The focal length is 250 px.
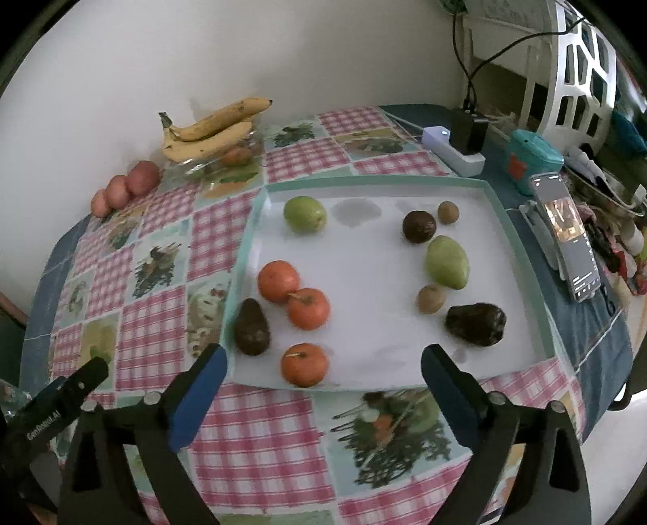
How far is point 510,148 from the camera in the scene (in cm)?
26.7

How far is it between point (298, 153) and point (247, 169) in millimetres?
89

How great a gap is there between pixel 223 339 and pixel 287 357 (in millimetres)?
60

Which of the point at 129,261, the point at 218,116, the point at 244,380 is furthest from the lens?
the point at 218,116

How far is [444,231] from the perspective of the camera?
25.3 cm

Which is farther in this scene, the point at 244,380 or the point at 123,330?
the point at 123,330

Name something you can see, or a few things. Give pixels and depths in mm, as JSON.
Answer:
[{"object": "tray", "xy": [499, 247], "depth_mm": 230}, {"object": "desk", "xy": [259, 436], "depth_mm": 173}]

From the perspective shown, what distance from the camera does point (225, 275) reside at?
0.874ft

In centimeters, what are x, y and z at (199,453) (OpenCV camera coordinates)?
(-11.3, 16.2, 16.4)

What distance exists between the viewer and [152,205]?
381mm

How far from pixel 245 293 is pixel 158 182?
0.420m

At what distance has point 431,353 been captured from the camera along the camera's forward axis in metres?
0.094

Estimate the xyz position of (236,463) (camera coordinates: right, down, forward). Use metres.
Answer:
(-0.073, 0.160, 0.159)

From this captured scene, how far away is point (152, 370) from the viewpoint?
0.705 feet

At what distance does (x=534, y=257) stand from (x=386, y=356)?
22.4cm

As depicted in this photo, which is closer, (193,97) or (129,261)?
(129,261)

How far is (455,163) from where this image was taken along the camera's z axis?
30.7cm

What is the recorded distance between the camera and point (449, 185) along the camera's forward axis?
0.269 metres
